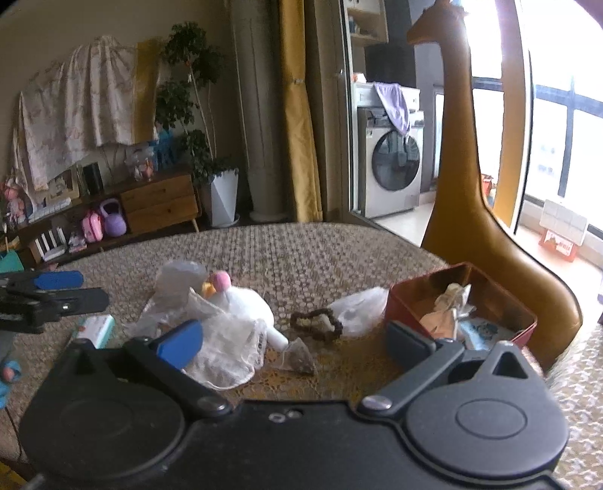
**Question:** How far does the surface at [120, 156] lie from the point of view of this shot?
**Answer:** Approximately 167.0 cm

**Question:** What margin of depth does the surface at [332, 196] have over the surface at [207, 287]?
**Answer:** Approximately 131.2 cm

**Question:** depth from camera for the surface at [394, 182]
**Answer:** Approximately 192.8 cm

